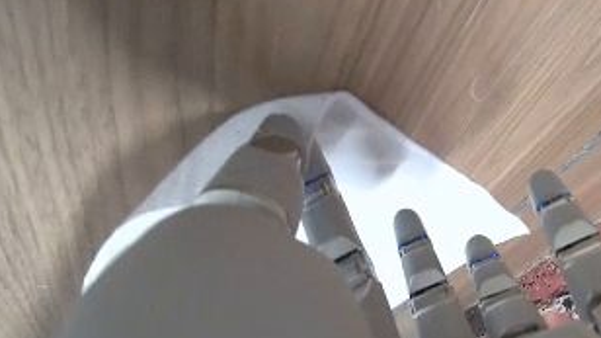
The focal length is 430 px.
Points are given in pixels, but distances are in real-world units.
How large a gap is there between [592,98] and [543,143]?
0.121 ft

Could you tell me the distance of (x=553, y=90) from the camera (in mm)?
213

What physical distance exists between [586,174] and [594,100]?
0.137 metres

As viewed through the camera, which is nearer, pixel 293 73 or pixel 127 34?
pixel 127 34

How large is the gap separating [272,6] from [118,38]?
0.127ft

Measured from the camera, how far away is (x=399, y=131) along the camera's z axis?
0.191 m

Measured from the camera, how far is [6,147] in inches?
5.51

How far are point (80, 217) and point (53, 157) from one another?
0.108ft

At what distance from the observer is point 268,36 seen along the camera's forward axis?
0.446 feet

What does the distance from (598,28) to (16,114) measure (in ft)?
0.704

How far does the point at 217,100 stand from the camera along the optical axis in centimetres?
14.9

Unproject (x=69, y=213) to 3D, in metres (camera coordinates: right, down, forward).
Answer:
(-0.078, 0.016, 0.170)

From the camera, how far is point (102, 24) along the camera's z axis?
0.120 m

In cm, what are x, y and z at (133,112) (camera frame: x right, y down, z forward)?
(-4.6, -1.4, 14.3)

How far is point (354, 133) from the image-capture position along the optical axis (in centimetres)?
17.7

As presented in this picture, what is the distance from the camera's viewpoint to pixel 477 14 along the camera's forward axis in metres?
0.154

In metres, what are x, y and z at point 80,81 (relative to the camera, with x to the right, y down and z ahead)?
(-0.054, -0.019, 0.130)

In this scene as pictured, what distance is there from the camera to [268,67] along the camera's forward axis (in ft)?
0.475

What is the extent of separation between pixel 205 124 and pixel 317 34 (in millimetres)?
46
